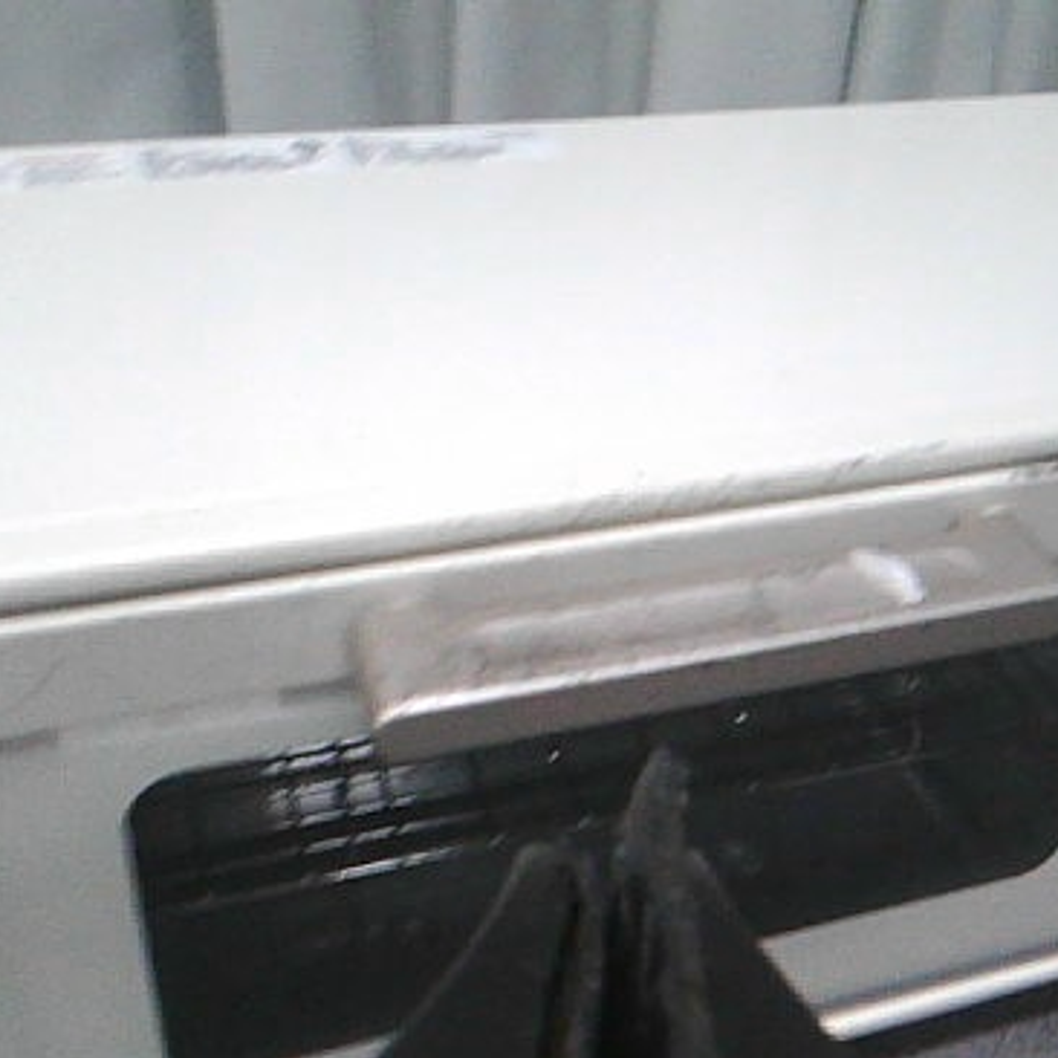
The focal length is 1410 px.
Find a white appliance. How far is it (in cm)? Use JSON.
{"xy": [949, 469], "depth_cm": 27.5}
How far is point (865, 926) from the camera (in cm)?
36.2
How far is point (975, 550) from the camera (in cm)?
27.0
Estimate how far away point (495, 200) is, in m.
0.37
